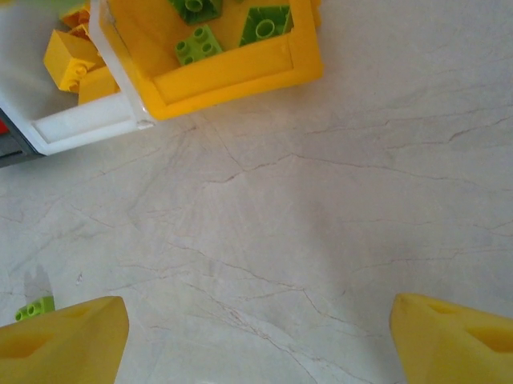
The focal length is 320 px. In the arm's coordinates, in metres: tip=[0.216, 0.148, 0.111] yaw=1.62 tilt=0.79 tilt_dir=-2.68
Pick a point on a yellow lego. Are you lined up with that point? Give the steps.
Yellow lego: pixel (72, 56)
Going straight down, the gripper lands at: (323, 292)
Gap right in the picture ≈ -0.174 m
Gap up in the picture ≈ 0.178 m
Picture right, in the arm's axes = (cos(yaw), sin(yaw)) = (cos(1.62), sin(1.62)) = (-0.049, 0.999)
Picture up, in the arm's axes = (-sin(yaw), cos(yaw)) = (-0.999, -0.049)
Move = gap right × picture right + gap up × picture up = -0.174 × (-0.049, 0.999) + 0.178 × (-0.999, -0.049) = (-0.169, -0.183) m
Goal = tip + move = (0.216, 0.148) + (-0.169, -0.183) = (0.047, -0.035) m
Length of the move = √((-0.169)² + (-0.183)²) = 0.249 m
Lined up (within 0.02 m)? 0.249 ≥ 0.02, so no
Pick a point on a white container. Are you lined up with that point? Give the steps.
White container: pixel (56, 124)
Going straight down, the gripper lands at: (323, 292)
Gap right in the picture ≈ -0.191 m
Gap up in the picture ≈ 0.126 m
Picture right, in the arm's axes = (cos(yaw), sin(yaw)) = (cos(1.62), sin(1.62)) = (-0.049, 0.999)
Picture up, in the arm's axes = (-sin(yaw), cos(yaw)) = (-0.999, -0.049)
Move = gap right × picture right + gap up × picture up = -0.191 × (-0.049, 0.999) + 0.126 × (-0.999, -0.049) = (-0.117, -0.197) m
Goal = tip + move = (0.216, 0.148) + (-0.117, -0.197) = (0.099, -0.049) m
Length of the move = √((-0.117)² + (-0.197)²) = 0.229 m
Lined up (within 0.02 m)? 0.229 ≥ 0.02, so no
